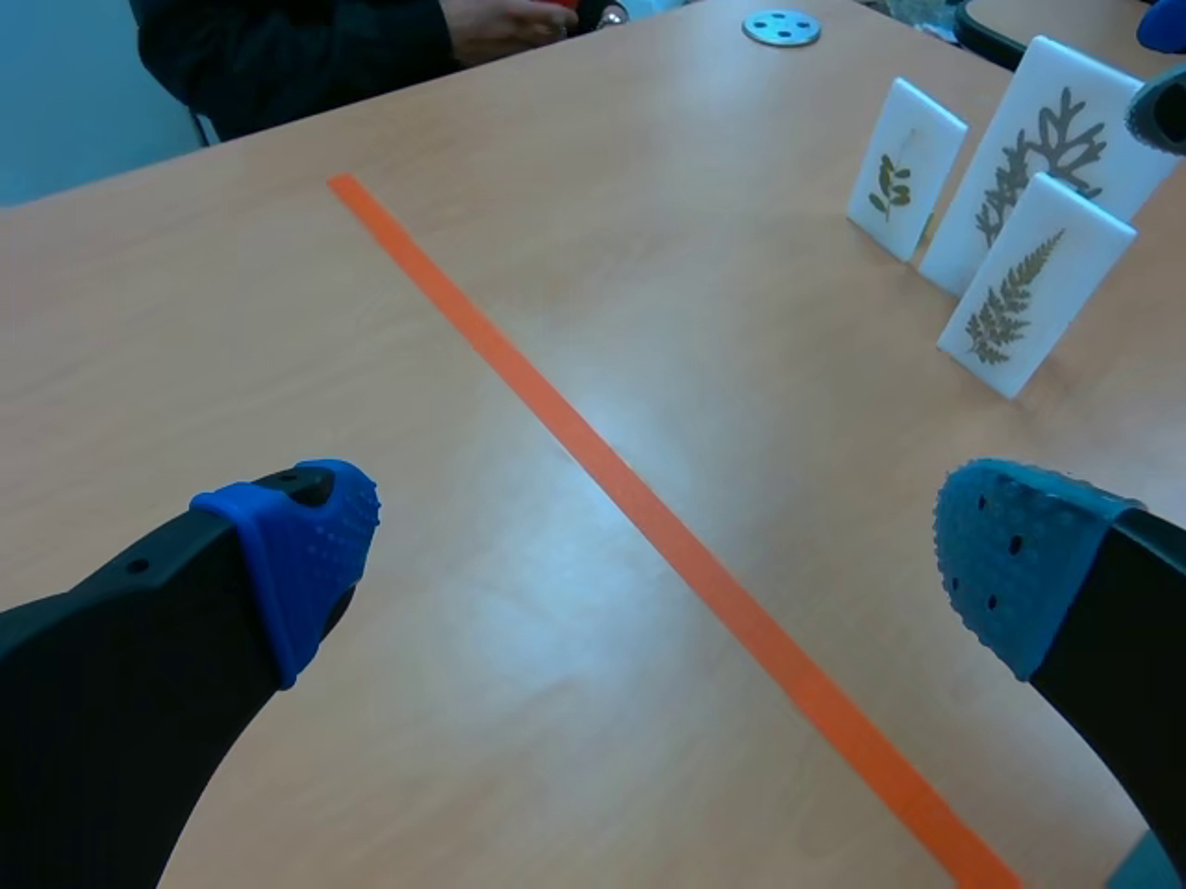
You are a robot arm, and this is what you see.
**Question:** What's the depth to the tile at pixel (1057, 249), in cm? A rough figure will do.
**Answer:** 35 centimetres

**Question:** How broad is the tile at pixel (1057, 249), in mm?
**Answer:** 53 millimetres

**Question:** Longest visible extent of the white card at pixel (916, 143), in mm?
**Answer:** 88 millimetres

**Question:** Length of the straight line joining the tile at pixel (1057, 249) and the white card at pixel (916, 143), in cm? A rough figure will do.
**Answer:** 13 centimetres

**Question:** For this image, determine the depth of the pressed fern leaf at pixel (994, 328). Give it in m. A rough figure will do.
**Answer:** 0.39 metres

